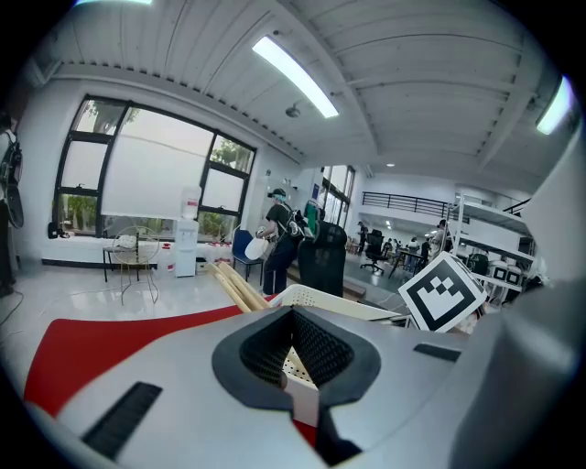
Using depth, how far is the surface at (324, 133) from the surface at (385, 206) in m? 3.00 metres
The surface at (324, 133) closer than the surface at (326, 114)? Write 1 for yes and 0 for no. 0
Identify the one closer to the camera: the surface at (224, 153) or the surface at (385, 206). The surface at (224, 153)
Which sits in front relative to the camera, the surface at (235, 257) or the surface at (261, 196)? The surface at (235, 257)
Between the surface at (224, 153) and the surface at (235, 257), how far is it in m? 2.10 metres
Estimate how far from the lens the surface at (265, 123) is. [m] 2.28 metres
